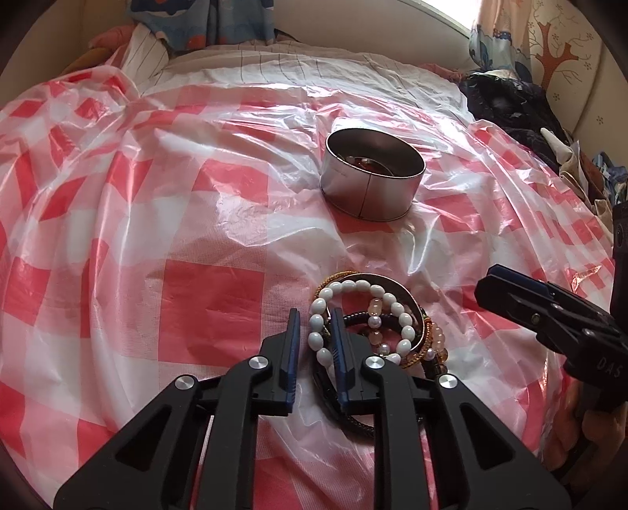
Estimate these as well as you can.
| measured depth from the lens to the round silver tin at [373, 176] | 0.181 m |
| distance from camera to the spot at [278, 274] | 0.141 m |
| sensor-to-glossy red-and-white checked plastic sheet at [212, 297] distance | 0.123 m |
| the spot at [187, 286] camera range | 0.119 m |
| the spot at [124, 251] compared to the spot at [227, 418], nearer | The spot at [227, 418] |
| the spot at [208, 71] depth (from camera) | 0.459 m |
